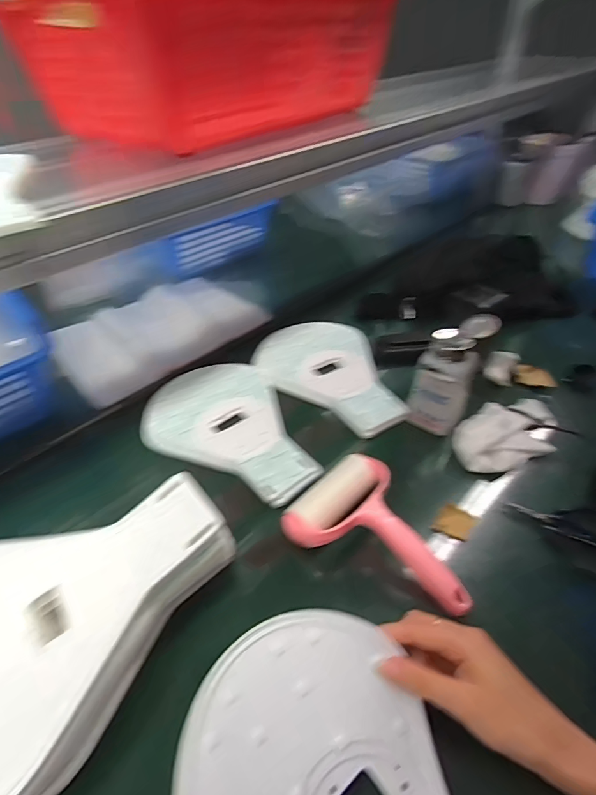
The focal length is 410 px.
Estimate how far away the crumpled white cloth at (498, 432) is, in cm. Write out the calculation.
Edges: (452, 448), (556, 448)
Physical size ≈ 12.7 cm
Apparent size = 556 − 452 = 104 px
Depth = focal length × physical size / apparent size = 410 × 12.7 / 104 = 50.1 cm
